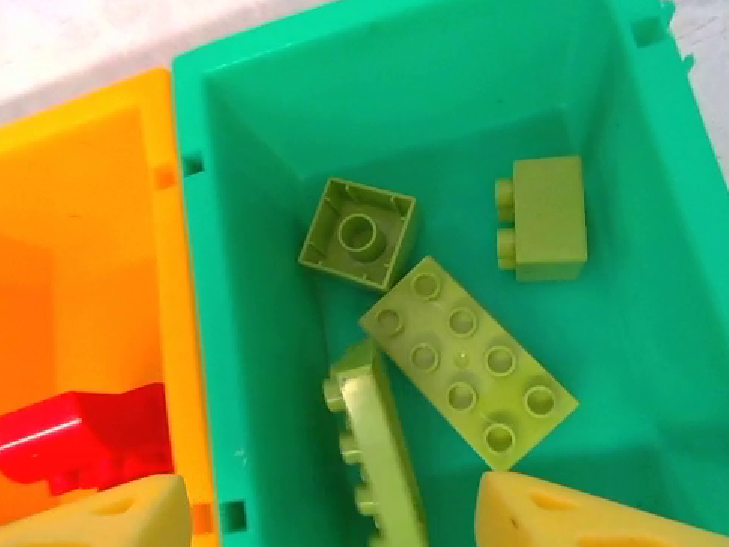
viewer distance to the green bin at (404, 33) (inches): 6
distance from camera to pixel (165, 201) (inches): 6
distance from camera to pixel (173, 523) (inches): 3
